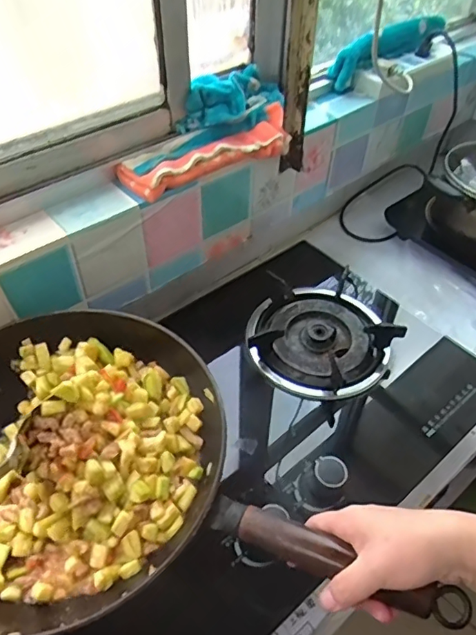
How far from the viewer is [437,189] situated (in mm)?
939

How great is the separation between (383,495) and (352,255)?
1.527 metres

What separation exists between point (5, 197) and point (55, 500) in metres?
0.364

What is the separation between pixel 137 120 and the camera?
0.674 m

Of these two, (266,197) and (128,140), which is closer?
(128,140)

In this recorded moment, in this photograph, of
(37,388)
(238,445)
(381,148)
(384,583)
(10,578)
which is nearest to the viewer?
(384,583)

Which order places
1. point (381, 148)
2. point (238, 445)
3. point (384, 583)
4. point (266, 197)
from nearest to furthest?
point (384, 583)
point (266, 197)
point (381, 148)
point (238, 445)

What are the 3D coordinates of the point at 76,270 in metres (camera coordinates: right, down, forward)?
(-0.206, -0.059, 0.638)

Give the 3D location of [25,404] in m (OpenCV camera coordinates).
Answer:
(-0.247, 0.101, 0.582)

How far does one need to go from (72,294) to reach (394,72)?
0.670m

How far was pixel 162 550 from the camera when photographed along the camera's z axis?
1.510ft

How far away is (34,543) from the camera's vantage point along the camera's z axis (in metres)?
0.466

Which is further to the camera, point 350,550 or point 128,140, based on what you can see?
point 128,140

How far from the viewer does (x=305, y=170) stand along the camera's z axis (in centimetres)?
85.3

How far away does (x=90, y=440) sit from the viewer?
0.485m

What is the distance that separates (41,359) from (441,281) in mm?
758

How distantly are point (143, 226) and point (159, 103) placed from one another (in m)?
0.172

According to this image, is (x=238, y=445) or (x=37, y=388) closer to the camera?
(x=37, y=388)

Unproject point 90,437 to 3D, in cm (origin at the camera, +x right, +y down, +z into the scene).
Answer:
(-14.3, 11.6, 48.6)

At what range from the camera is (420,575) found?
349mm

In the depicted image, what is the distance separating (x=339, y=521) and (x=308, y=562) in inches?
1.58

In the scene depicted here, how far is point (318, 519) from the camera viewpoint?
1.348 ft

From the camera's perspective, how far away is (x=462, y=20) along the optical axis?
1.227 metres
